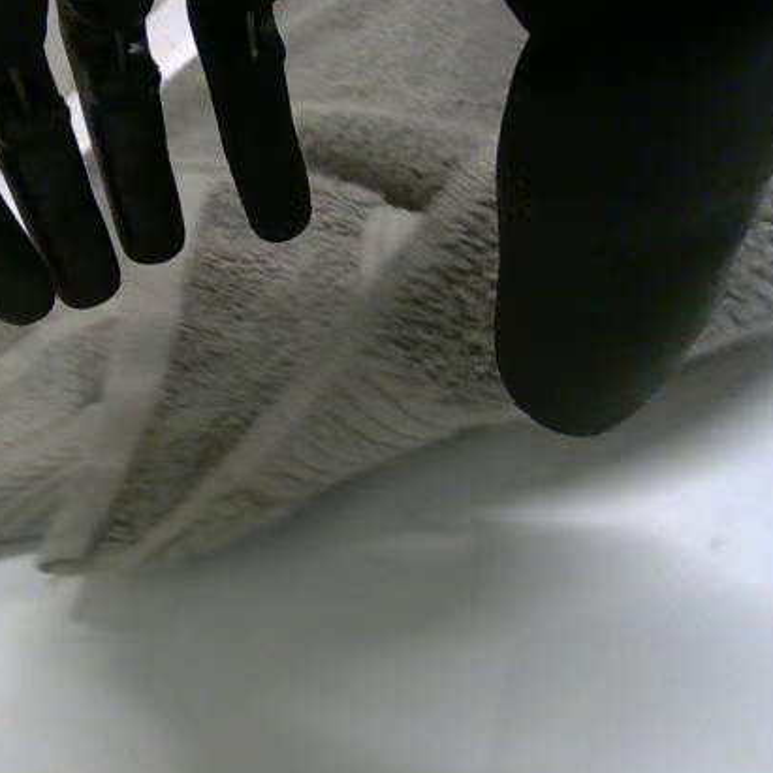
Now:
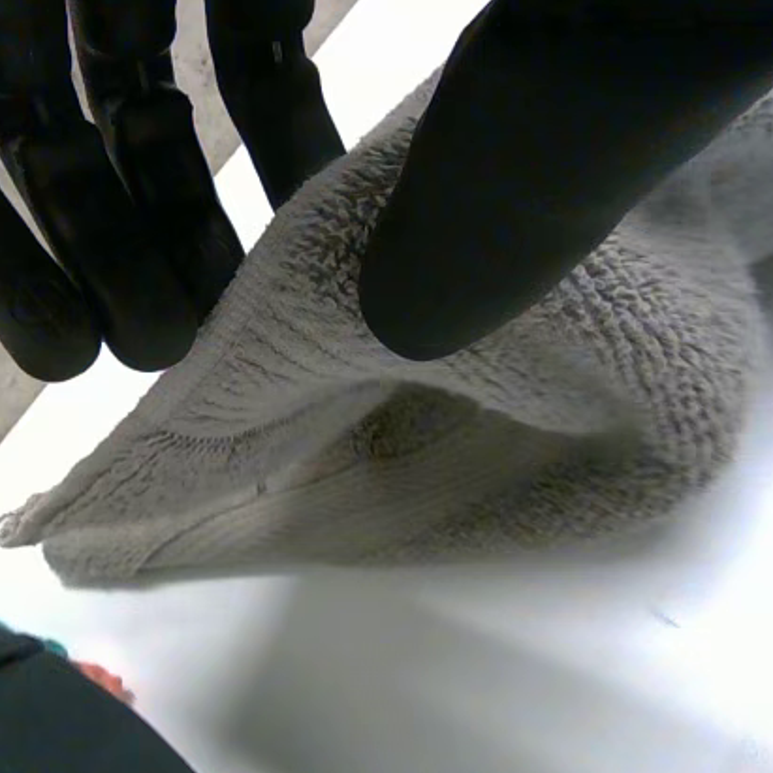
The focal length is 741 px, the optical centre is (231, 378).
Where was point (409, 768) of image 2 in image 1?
[125, 768]
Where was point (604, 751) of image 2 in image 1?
[358, 695]
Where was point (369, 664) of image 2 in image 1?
[85, 648]
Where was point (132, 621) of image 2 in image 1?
out of view
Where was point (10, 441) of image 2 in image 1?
out of view
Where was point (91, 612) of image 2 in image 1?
out of view
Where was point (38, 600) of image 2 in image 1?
out of view
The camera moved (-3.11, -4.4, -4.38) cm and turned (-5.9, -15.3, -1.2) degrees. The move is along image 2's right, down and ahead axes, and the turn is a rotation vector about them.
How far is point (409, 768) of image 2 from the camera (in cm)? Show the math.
Match in image 1: (125, 768)
Lens distortion: small
Without the rotation = (125, 768) rotated by (5.9, 15.3, 1.2) degrees = (318, 674)
Parallax in y = 674 − 768 = -94 px
Pixels from centre = 674 − 378 = 296 px
Depth = (focal length × move down − pixels from centre × move ahead) ÷ parallax = (741 × (-4.4) − 296 × (-4.38)) ÷ (-94) = (-3260.4 − (-1296.48)) ÷ (-94) = -1963.92 ÷ (-94) = 20.9 cm
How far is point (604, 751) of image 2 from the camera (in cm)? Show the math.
Match in image 1: (358, 695)
Lens distortion: small
Without the rotation = (358, 695) rotated by (5.9, 15.3, 1.2) degrees = (561, 635)
Parallax in y = 635 − 751 = -116 px
Pixels from centre = 635 − 378 = 257 px
Depth = (focal length × move down − pixels from centre × move ahead) ÷ parallax = (741 × (-4.4) − 257 × (-4.38)) ÷ (-116) = (-3260.4 − (-1125.66)) ÷ (-116) = -2134.74 ÷ (-116) = 18.4 cm
